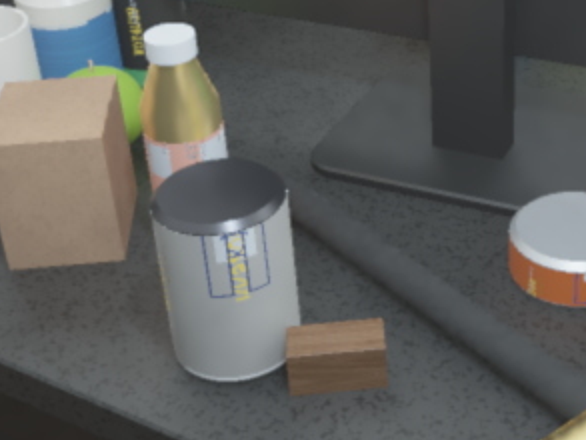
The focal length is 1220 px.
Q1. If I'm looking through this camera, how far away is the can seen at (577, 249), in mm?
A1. 726 millimeters, roughly.

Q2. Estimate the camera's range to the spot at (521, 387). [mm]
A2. 670 millimeters.

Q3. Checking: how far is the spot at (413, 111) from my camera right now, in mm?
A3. 934 millimeters or so.

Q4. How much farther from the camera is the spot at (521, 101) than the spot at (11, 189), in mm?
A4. 146 millimeters behind.

